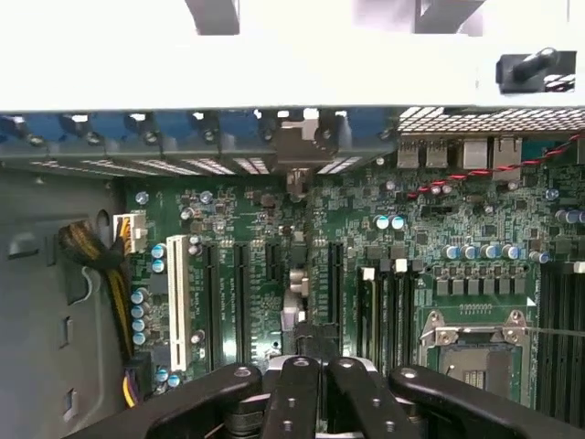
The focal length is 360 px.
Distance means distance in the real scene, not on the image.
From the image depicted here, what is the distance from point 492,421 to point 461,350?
0.178 m

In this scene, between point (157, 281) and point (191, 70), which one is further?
point (157, 281)

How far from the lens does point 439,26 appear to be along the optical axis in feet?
0.781

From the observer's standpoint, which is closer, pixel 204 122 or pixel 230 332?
pixel 204 122

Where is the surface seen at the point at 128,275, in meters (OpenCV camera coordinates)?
(-0.106, 0.034, 0.232)

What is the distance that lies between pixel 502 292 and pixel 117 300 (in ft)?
0.808

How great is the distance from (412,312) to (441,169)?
9.5cm

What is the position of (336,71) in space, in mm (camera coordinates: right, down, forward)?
(11, -36, 84)

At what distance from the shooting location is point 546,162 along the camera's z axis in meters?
0.234

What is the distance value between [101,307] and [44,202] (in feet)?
0.255

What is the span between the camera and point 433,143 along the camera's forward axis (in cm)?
21.6

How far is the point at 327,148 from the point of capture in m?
0.127

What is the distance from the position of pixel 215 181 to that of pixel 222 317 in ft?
0.293

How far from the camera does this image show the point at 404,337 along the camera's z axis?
23.7 centimetres

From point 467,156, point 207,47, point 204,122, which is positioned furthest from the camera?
point 467,156

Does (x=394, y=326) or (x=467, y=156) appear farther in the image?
(x=394, y=326)

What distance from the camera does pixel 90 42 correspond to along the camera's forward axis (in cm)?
8.2

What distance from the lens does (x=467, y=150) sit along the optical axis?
206mm

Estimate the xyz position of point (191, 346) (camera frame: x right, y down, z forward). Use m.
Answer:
(-0.066, 0.080, 0.236)

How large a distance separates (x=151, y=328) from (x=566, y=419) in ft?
0.945

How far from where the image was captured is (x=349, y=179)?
234 millimetres

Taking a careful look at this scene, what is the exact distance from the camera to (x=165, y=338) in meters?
0.238

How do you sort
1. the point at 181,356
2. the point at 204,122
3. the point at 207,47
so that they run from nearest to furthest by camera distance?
the point at 207,47
the point at 204,122
the point at 181,356
